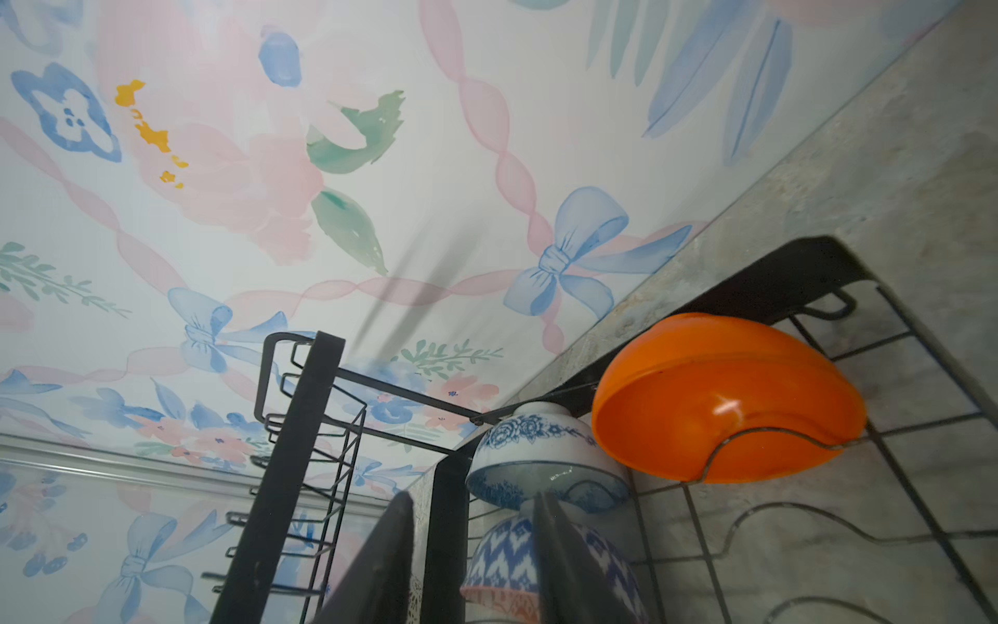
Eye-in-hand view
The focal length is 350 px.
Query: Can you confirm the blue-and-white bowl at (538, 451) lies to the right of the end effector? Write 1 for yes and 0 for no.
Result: 1
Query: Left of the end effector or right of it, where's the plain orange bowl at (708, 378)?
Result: right
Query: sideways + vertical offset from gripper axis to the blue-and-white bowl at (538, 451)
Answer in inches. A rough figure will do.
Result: right by 2 / down by 3
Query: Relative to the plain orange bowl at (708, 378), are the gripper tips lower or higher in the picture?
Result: lower
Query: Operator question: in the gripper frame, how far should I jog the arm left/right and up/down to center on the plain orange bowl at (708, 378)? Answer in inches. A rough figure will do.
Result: right by 5 / down by 1
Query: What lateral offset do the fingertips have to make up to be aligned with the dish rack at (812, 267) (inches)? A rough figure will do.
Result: right by 6
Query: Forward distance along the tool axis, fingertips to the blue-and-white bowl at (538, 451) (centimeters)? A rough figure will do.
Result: 10
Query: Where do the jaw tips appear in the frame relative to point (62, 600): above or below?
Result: above
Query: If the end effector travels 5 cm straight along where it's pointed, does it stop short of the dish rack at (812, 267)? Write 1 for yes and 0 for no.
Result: 1
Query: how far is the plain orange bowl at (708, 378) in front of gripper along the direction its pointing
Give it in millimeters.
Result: 85
